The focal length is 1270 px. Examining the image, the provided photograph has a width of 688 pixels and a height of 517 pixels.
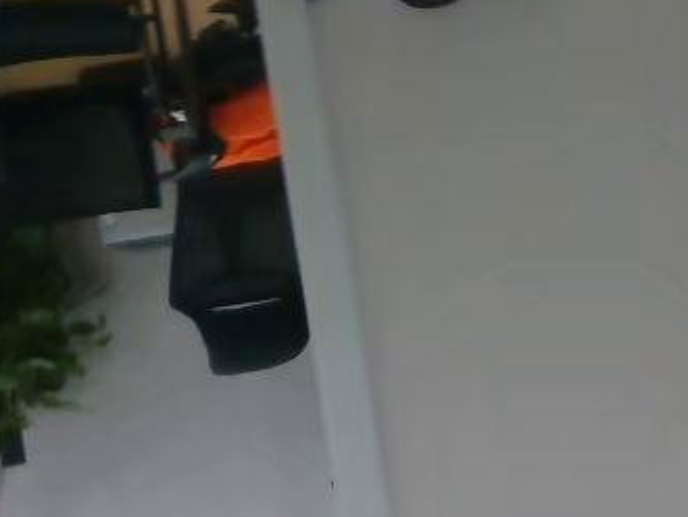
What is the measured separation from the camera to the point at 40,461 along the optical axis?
4.628 meters

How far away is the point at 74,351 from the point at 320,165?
3.219m

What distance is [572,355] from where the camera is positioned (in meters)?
1.472

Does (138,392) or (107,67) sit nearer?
(107,67)

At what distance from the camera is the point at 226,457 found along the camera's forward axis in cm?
444.4

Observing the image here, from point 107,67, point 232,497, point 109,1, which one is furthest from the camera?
point 232,497

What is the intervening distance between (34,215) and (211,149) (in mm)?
423

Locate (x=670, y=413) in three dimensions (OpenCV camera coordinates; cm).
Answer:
(37.2, 17.8, 145.4)

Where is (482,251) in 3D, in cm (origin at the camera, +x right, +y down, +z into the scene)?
(16.2, -0.8, 148.1)

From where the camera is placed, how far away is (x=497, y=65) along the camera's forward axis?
145.1 centimetres

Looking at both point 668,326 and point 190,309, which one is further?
point 190,309

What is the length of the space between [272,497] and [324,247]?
3.029 metres

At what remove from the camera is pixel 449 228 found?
58.54 inches

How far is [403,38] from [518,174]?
20.7cm

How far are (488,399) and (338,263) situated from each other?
0.239m

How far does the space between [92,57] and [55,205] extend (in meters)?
0.343

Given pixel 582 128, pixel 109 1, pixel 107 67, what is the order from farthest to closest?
pixel 107 67 > pixel 109 1 > pixel 582 128

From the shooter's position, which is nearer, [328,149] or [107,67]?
[328,149]

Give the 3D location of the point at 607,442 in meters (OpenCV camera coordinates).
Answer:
(0.305, 0.214, 1.476)

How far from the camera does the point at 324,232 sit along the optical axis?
152.2cm

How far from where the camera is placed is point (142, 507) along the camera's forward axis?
4.554m

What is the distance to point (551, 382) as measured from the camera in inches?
58.33

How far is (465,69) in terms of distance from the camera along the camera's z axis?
4.793ft
